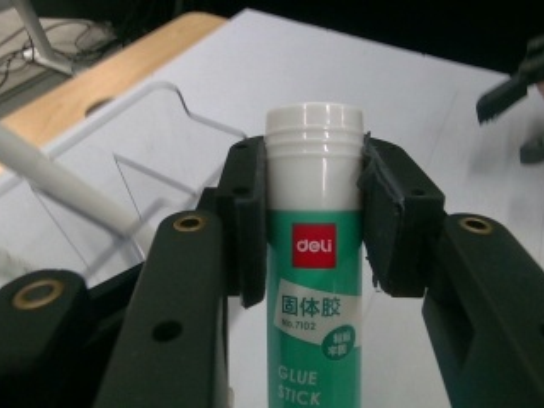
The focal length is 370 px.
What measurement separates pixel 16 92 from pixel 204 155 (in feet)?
5.572

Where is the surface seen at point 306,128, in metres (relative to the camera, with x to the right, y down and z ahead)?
(0.008, -0.017, 0.081)

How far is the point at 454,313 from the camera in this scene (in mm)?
66

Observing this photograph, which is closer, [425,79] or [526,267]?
[526,267]

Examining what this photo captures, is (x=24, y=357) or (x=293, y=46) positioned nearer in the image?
(x=24, y=357)

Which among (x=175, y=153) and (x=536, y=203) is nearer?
(x=175, y=153)

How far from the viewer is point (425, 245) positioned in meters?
0.072

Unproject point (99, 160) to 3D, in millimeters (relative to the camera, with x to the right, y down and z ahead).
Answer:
(-87, -22, 191)

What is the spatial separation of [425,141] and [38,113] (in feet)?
1.274

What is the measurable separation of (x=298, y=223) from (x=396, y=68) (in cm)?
39.7

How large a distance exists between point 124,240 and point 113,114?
0.275 feet

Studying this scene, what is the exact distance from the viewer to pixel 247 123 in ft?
1.134

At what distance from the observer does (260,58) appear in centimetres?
42.8

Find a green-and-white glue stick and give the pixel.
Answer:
(315,255)

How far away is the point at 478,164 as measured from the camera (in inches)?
12.21

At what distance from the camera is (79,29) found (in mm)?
1910

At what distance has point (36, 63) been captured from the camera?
1.674m

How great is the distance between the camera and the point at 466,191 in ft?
0.947
